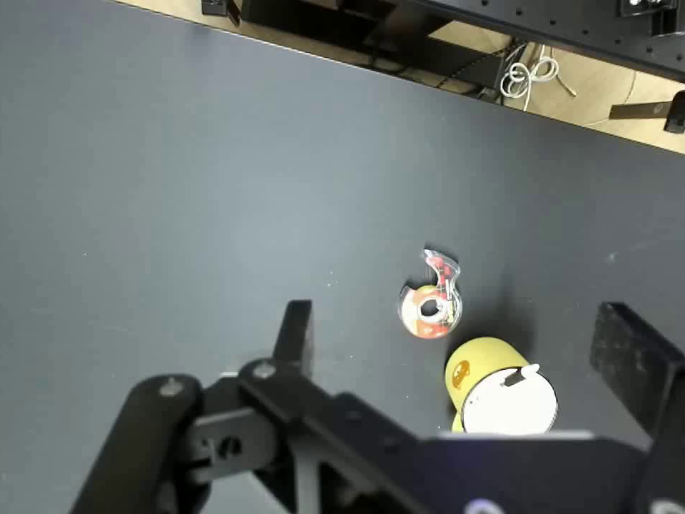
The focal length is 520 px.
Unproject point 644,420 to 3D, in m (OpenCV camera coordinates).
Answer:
(0.077, 0.042, 0.131)

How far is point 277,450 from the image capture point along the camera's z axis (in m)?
0.11

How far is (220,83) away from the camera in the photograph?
48.1cm

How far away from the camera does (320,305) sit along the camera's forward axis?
0.55 meters

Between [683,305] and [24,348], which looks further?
[683,305]

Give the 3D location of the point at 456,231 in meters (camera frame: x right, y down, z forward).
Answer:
(0.118, -0.026, 0.539)

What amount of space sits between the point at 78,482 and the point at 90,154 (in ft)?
1.16

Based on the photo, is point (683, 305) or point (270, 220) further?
point (683, 305)

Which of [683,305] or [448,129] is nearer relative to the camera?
[448,129]

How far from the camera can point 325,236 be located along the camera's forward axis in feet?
1.74

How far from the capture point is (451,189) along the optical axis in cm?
52.7

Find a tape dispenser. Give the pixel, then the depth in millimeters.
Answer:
(430, 313), 555 millimeters

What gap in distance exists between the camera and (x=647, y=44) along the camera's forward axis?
17.66 inches

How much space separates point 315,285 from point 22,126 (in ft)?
0.99

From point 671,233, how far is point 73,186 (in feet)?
2.01

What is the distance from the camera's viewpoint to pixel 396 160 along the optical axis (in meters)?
0.52

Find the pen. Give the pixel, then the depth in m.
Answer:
[518,378], 0.489 m

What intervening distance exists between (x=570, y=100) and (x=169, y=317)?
114.5 cm

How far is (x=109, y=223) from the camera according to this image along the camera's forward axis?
507 mm
